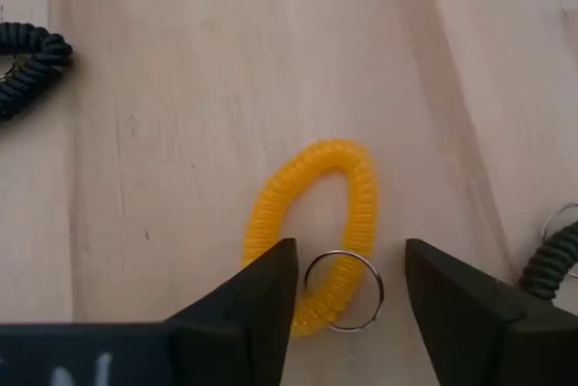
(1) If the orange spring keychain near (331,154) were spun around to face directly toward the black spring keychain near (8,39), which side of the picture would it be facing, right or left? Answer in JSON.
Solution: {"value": "left"}
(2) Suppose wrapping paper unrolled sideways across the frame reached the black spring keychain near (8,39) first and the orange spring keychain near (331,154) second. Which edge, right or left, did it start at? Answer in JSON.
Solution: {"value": "left"}
